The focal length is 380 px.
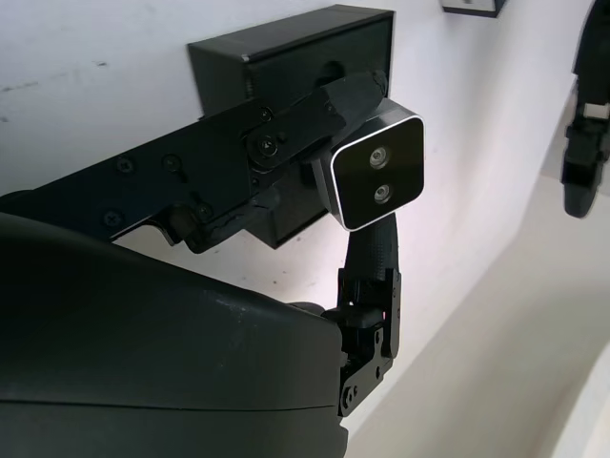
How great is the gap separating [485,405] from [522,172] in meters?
0.60

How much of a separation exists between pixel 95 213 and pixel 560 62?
650 mm

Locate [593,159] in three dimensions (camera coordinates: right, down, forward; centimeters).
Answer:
(21.1, -5.3, 27.8)

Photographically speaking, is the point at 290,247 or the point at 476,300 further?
the point at 476,300

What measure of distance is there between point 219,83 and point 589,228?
139.5 centimetres

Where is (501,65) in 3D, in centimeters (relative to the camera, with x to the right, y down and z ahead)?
(19.3, -16.8, 37.9)

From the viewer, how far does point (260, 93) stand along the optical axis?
132 millimetres

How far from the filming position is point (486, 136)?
44.3 centimetres

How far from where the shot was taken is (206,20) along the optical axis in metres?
0.15

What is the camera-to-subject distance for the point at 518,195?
2.390 ft

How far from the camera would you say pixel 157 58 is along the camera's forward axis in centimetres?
13.9

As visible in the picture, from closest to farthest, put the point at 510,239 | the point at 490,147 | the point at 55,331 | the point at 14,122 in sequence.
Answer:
the point at 55,331 → the point at 14,122 → the point at 490,147 → the point at 510,239

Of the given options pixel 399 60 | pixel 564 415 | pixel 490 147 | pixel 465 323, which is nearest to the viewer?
pixel 399 60

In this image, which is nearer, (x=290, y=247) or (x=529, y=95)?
(x=290, y=247)

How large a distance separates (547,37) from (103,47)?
0.50 metres

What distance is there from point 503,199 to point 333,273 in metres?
0.47

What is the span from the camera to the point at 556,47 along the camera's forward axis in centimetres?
48.4

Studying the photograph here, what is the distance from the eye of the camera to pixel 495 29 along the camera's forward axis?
331mm

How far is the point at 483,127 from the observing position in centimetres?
42.1

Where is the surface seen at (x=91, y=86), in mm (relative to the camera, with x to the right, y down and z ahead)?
(-76, -49, 128)

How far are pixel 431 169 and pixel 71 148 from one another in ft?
1.02

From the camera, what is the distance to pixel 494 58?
358 mm

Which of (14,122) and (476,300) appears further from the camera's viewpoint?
(476,300)
